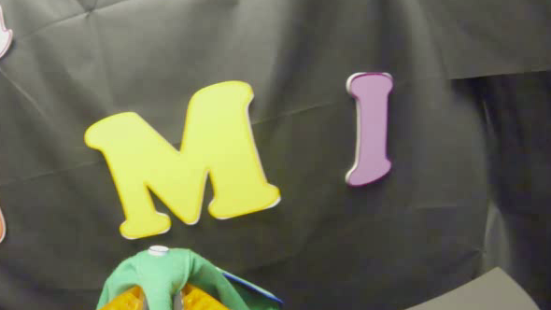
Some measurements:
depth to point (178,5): 56.5 cm
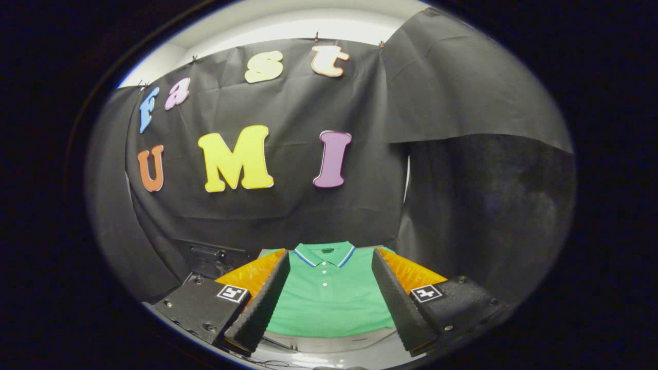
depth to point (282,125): 66.7 cm
